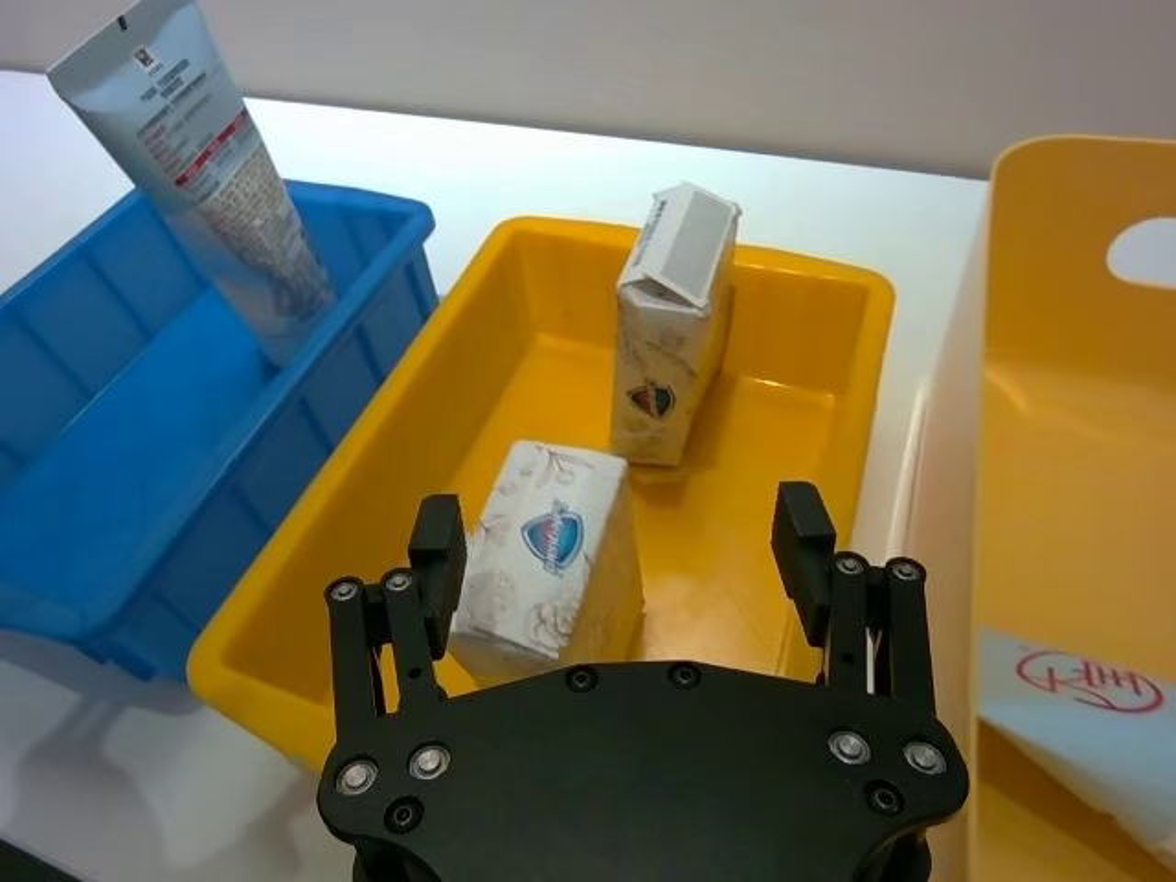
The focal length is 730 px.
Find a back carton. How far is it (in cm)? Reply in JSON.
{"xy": [675, 331], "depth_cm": 25.1}
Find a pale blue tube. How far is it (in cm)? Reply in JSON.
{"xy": [203, 149], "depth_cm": 25.9}
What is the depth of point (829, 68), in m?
0.426
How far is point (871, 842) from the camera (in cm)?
9.1
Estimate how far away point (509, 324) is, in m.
0.353
